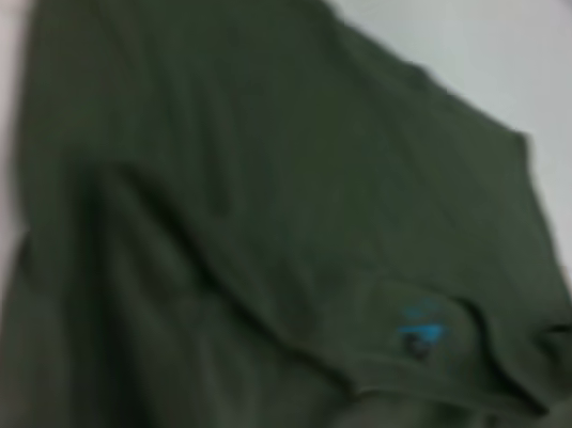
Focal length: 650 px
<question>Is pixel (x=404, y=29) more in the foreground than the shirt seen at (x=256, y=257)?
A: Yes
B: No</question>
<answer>B</answer>
